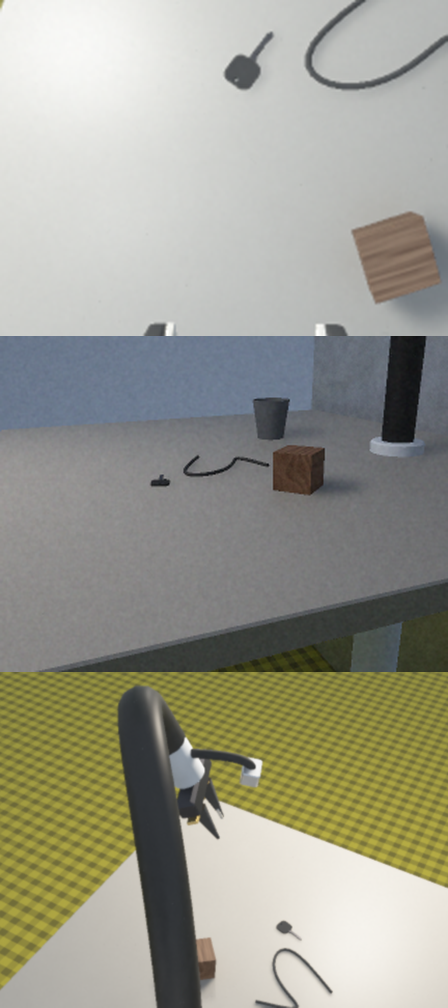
Q1. the key @ [245, 68] further than 20 centimetres from cam
Reply YES or NO.
A1. YES

Q2. Next: depth of pixel [229, 305] minus depth of the block @ [397, 256]. In cm, please.
A2. approx. 7.5 centimetres

Q3. Depth to pixel [332, 200], please. In cm, please.
A3. approx. 37.4 centimetres

Q4. Depth estimate for pixel [40, 317], please. In cm, please.
A4. approx. 42.5 centimetres

Q5. Estimate how far from the lens pixel [176, 76] is. In cm, please.
A5. approx. 40.2 centimetres

